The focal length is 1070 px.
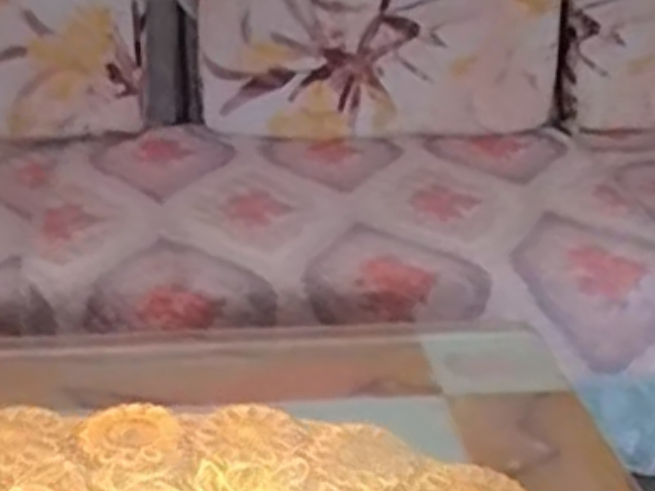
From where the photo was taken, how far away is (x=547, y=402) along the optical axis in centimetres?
88.3

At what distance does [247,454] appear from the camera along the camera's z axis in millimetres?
811

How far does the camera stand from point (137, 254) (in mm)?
1322

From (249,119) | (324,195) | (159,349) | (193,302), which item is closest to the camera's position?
(159,349)

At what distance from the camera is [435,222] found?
1.47 m

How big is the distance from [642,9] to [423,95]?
37.7 cm

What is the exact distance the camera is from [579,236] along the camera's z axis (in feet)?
4.70

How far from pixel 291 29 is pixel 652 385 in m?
0.73

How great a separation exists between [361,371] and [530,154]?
34.33 inches

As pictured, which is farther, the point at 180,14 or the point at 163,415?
the point at 180,14

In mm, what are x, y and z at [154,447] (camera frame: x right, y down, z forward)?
(-131, 154, 813)

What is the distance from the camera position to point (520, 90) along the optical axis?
1.71m

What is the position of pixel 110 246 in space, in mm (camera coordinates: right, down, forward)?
(-271, 1, 1330)

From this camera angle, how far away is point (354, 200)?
58.93 inches

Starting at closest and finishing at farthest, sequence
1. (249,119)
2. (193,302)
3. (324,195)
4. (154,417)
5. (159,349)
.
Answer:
(154,417) < (159,349) < (193,302) < (324,195) < (249,119)

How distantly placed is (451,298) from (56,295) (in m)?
0.47

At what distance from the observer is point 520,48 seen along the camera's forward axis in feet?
5.47

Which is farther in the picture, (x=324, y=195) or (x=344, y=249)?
(x=324, y=195)

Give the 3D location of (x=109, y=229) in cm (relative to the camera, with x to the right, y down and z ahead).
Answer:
(-27.9, -2.0, 135.4)

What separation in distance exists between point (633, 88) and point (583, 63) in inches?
4.52

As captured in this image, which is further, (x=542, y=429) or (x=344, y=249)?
(x=344, y=249)

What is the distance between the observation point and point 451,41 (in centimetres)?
165.8

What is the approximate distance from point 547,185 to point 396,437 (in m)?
0.84
